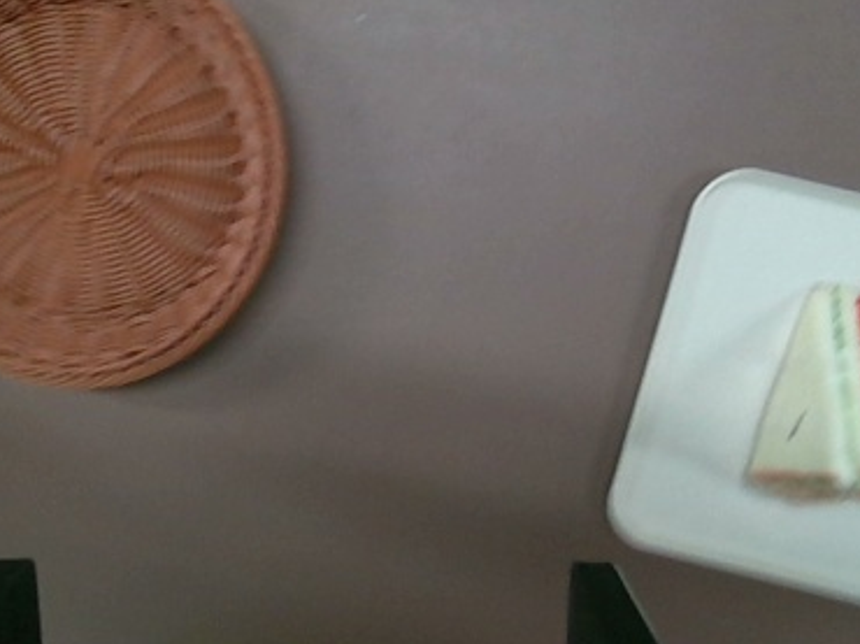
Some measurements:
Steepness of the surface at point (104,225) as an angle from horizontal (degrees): 2 degrees
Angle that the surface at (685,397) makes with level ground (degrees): 1 degree
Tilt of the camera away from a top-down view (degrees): 10 degrees
